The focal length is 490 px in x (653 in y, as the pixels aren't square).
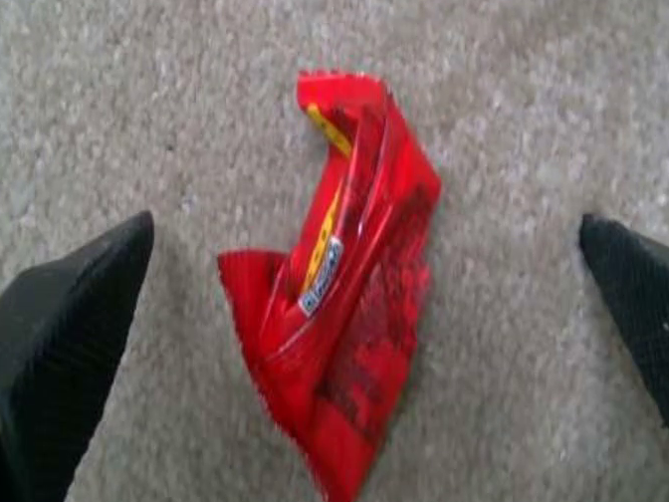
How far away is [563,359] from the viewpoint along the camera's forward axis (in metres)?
0.126

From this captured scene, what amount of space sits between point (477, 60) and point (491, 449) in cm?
7.7

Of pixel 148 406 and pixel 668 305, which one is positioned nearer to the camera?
pixel 668 305

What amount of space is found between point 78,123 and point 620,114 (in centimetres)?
15.0

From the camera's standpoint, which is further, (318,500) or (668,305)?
(318,500)

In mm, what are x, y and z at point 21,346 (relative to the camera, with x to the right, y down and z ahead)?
(-49, 11, 76)

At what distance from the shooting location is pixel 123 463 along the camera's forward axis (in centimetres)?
13.0

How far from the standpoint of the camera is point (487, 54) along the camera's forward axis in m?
0.132

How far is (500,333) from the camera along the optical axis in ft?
0.418

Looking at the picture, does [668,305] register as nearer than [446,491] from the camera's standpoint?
Yes

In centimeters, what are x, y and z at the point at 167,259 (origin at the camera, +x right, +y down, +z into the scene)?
(-4.6, 0.2, 13.3)

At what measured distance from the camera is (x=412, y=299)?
0.121m

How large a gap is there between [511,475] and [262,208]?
8.3 cm

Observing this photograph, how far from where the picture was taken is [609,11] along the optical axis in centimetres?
13.1

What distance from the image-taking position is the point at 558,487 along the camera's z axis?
125 mm

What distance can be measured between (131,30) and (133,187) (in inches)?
1.37

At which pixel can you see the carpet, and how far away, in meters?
(43,14), 0.139 meters

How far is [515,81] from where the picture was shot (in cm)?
13.1
